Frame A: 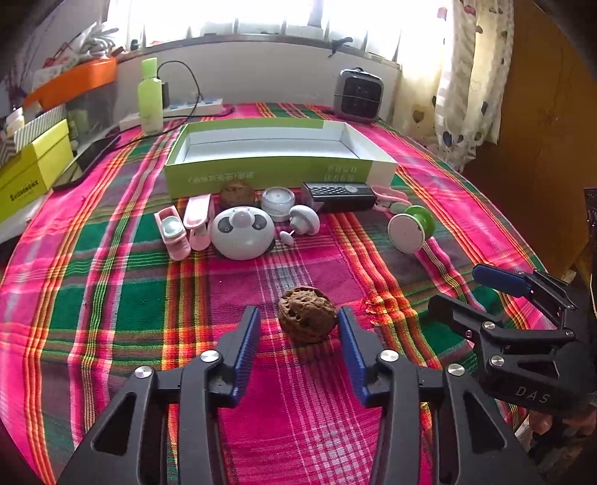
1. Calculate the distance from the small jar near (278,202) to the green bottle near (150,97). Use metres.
Close to 0.359 m.
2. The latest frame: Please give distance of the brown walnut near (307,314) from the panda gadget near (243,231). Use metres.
Roughly 0.074 m in a straight line.
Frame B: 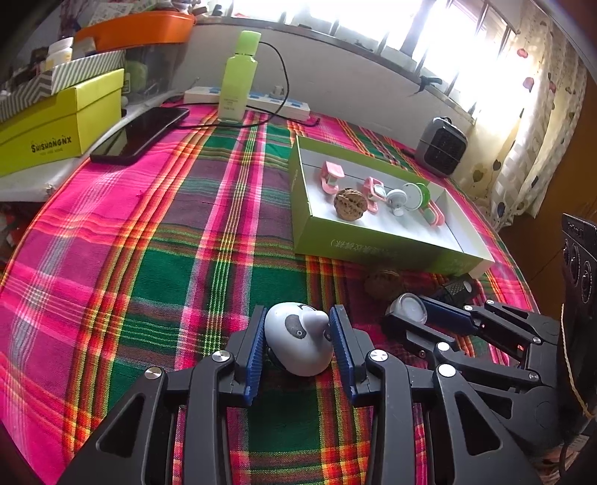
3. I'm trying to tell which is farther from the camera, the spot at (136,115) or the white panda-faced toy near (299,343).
The spot at (136,115) is further away.
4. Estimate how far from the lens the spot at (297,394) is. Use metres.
0.106 m, roughly.
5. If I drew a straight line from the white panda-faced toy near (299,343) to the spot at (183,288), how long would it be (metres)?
Just about 0.077 m.
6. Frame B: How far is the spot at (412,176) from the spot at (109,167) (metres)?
I get 0.377 m.
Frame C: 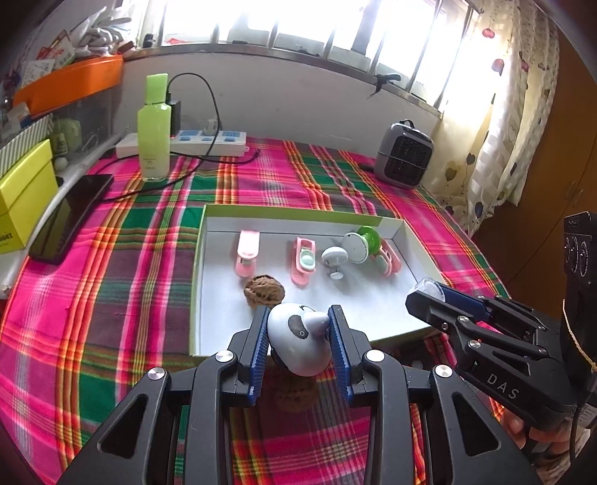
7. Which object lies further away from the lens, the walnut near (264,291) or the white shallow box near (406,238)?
It would be the white shallow box.
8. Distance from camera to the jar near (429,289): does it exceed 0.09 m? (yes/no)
yes
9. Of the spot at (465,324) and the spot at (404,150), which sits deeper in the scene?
the spot at (404,150)
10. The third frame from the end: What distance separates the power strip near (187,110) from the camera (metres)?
Somewhere near 0.389 m.
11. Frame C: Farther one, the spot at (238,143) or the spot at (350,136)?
The spot at (350,136) is the more distant one.
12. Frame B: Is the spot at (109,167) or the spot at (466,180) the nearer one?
The spot at (109,167), it seems.
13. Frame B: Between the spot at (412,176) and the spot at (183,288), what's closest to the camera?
The spot at (183,288), by the look of it.
